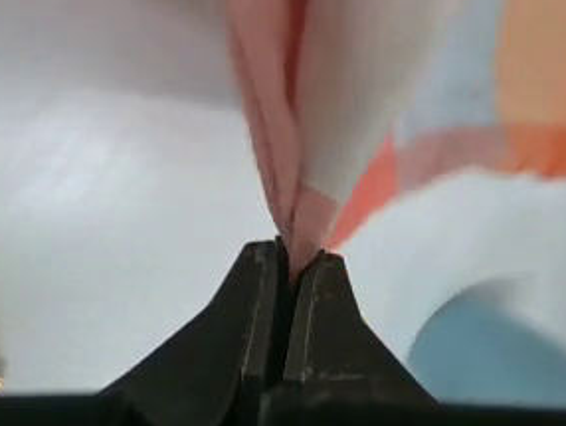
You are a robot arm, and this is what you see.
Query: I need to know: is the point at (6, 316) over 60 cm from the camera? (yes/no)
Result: No
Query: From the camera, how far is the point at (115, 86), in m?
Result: 0.224 m from the camera.
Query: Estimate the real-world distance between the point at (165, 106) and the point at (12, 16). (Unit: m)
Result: 0.057 m
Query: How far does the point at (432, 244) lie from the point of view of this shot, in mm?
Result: Close to 403 mm.
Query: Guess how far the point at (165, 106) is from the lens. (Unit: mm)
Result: Approximately 239 mm.
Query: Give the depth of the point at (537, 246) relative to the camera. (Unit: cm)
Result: About 49.0 cm.
